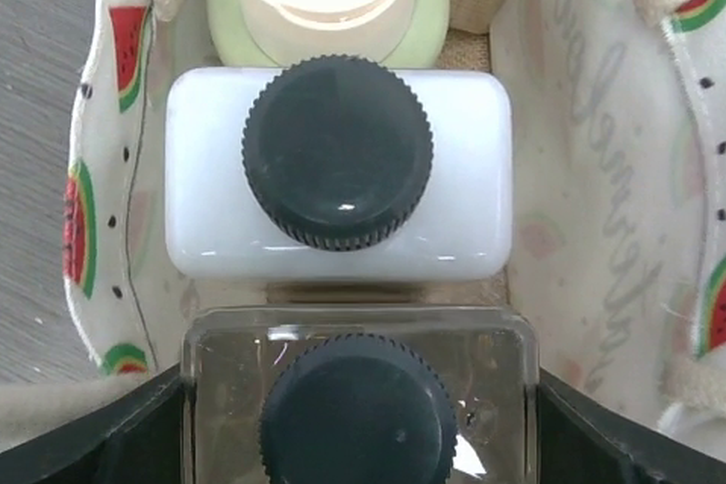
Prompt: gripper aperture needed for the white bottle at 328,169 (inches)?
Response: about 1.7 in

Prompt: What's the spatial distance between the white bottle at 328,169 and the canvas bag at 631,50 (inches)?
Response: about 5.0 in

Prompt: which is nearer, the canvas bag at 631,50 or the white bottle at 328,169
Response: the white bottle

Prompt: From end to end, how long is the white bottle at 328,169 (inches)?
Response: about 2.9 in

